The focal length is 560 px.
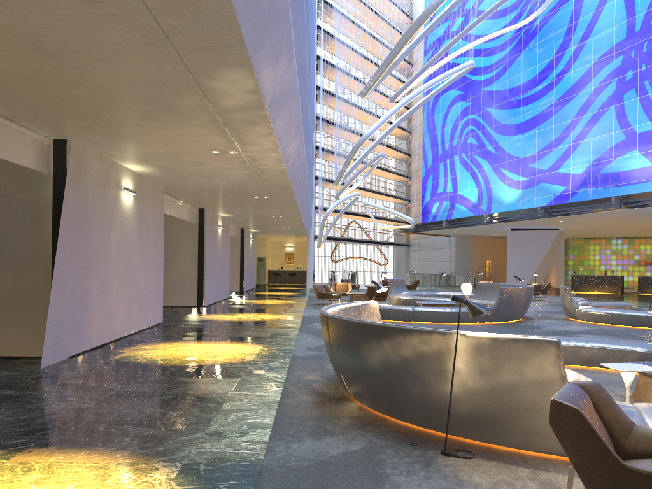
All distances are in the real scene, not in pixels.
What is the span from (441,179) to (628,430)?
132ft

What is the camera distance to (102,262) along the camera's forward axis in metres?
10.2

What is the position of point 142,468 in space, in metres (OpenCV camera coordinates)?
(-1.36, 1.52, 4.18)

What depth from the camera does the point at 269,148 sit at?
9461 mm

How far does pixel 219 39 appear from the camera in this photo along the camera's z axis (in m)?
4.88

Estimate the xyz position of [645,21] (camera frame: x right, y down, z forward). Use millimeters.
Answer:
(14452, -10951, 25490)

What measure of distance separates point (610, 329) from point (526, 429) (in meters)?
11.1

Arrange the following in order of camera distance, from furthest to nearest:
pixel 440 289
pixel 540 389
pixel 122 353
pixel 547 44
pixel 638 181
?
pixel 440 289, pixel 547 44, pixel 638 181, pixel 122 353, pixel 540 389

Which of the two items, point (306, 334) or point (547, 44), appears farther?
point (547, 44)

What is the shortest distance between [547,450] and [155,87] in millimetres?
5293

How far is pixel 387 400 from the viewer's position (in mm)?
5332

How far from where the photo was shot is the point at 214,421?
5457 millimetres

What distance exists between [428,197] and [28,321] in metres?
38.5

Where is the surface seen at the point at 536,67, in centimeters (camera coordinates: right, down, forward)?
(1215, -1131, 3258)

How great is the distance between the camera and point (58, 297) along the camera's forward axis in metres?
8.50

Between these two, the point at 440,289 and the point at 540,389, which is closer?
the point at 540,389

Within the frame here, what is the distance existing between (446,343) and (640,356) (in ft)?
16.0

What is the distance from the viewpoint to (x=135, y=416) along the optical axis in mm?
5601

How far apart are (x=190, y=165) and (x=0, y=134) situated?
13.1 ft

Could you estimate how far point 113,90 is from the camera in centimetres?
636

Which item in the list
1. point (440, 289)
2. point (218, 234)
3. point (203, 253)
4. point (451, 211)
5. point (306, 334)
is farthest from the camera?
point (451, 211)

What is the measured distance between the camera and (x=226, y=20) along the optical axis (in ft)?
14.7

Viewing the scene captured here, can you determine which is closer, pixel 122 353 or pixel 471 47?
pixel 122 353
